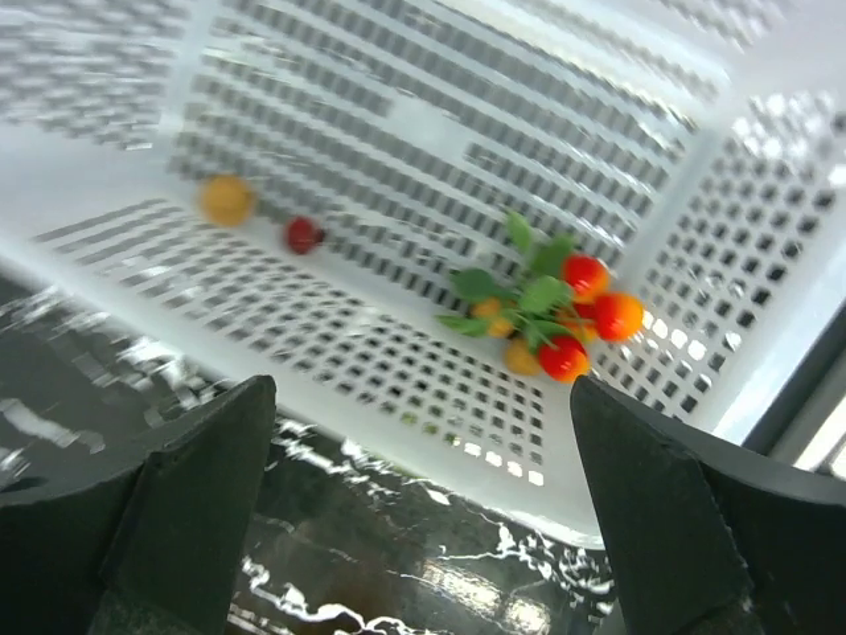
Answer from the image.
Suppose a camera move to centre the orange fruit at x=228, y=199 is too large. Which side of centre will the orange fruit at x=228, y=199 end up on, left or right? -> Right
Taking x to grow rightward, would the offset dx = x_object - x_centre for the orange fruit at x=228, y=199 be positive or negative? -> Negative
